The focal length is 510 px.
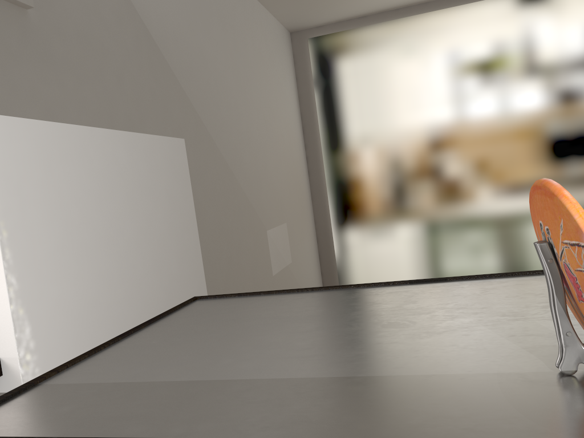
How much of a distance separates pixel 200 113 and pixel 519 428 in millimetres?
2306

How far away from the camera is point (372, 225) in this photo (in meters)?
4.42

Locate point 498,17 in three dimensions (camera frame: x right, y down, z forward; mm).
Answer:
(1637, -1596, 4016)

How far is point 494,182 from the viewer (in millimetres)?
4125

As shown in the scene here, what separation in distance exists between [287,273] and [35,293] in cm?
235

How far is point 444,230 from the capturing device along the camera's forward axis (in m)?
4.26

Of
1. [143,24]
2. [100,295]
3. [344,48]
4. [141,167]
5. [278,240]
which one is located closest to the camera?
[100,295]

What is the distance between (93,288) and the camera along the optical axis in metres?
1.60

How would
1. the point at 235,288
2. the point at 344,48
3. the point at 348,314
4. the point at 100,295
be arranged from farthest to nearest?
the point at 344,48
the point at 235,288
the point at 100,295
the point at 348,314

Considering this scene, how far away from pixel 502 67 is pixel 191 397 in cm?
415

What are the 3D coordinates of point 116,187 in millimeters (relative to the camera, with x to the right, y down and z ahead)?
(-617, -111, 1780)

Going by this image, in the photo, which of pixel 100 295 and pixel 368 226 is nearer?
pixel 100 295

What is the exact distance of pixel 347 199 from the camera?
176 inches

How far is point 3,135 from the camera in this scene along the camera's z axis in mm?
1331

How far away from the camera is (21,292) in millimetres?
1329

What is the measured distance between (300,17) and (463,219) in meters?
2.14

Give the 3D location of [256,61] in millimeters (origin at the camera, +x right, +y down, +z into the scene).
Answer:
(-244, -1081, 3468)

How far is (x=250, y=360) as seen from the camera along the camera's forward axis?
67cm

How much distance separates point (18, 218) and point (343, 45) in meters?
3.56

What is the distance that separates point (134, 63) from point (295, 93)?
259cm

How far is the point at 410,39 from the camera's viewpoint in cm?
420

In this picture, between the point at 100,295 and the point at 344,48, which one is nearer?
the point at 100,295
